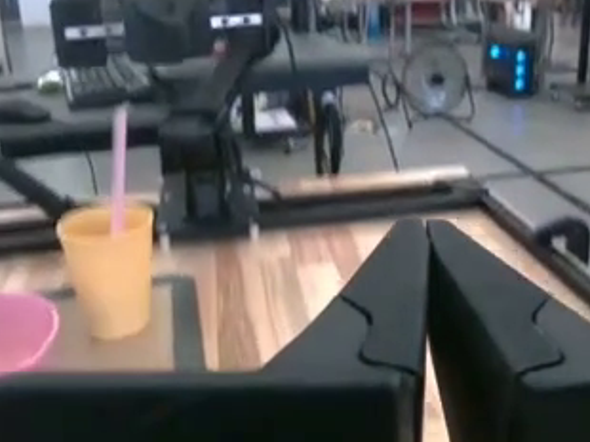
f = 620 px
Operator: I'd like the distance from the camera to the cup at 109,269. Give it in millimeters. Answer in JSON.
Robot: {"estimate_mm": 521}
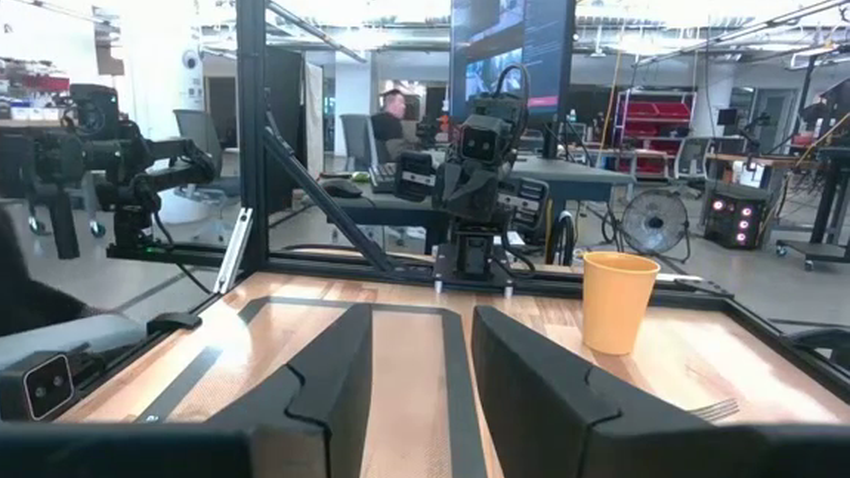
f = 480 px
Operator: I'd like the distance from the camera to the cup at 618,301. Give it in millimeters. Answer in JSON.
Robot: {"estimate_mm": 532}
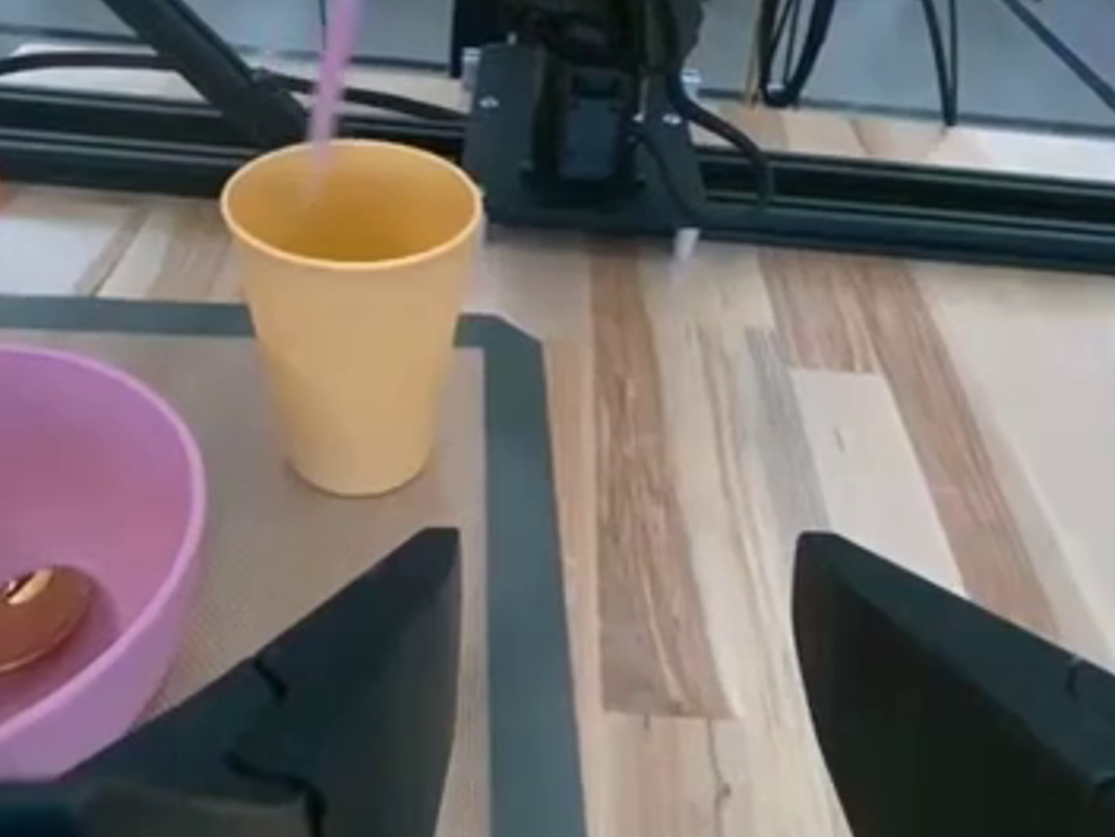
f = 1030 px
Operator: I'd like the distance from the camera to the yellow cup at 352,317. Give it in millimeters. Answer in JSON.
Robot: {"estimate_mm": 303}
